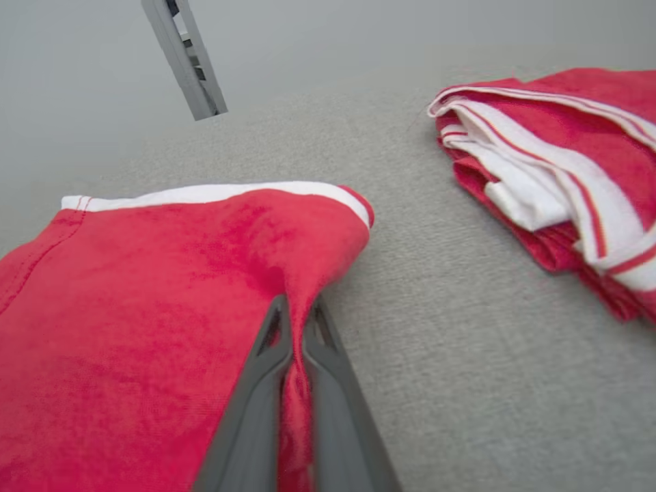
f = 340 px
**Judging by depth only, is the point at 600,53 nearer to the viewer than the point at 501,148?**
no

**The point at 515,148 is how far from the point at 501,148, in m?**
0.006 meters

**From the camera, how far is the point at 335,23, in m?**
0.605 meters

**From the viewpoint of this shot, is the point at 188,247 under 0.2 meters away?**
yes

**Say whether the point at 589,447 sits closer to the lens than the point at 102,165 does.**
yes

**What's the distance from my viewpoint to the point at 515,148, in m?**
0.187 meters

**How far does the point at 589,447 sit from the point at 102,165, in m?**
0.396 meters

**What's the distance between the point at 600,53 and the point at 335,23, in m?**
0.424 meters

